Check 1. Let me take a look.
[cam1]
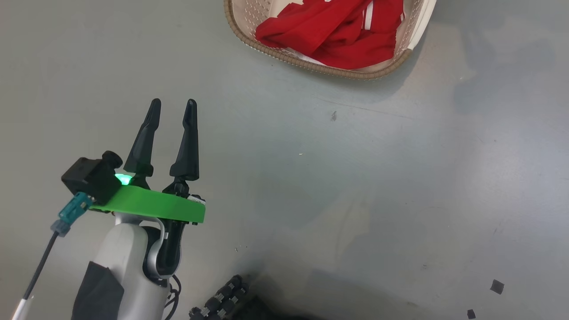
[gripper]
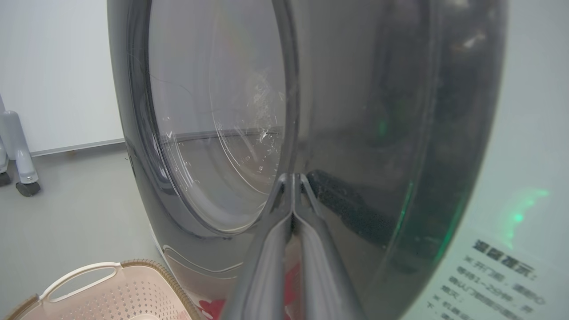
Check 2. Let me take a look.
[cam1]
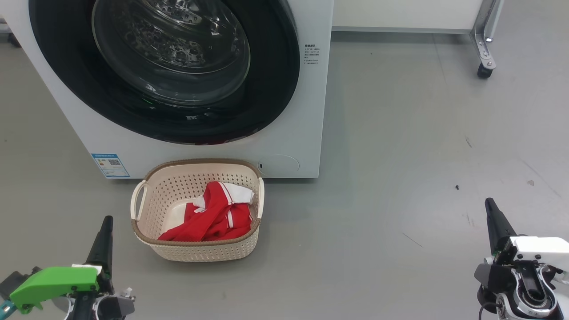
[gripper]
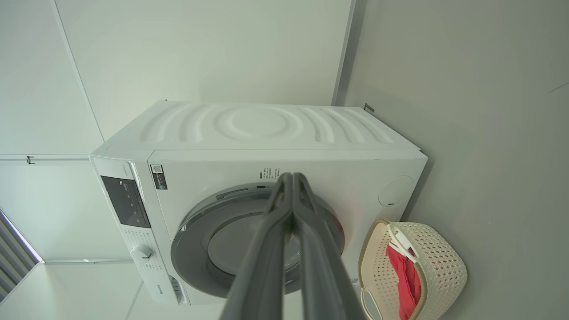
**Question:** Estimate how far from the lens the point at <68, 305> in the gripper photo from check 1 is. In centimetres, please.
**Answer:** around 31.5 centimeters

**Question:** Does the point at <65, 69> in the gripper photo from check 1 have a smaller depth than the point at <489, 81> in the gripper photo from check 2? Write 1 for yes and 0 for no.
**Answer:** 0

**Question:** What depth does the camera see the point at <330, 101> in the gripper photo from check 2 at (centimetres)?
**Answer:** around 100.6 centimeters

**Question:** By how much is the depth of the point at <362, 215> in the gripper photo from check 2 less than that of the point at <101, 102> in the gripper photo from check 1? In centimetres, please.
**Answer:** 24.2 centimeters

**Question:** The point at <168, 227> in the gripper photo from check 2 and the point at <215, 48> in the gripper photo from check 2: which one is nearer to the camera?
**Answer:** the point at <168, 227> in the gripper photo from check 2

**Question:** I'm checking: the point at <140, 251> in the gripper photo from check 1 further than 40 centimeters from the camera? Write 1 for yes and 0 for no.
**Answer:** 1

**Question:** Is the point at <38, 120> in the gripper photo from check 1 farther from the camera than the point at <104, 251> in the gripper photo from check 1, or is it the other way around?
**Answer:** the point at <38, 120> in the gripper photo from check 1

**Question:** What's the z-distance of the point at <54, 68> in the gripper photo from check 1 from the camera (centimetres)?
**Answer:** around 69.1 centimeters

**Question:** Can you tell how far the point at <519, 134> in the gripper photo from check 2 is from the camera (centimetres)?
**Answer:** around 32.8 centimeters

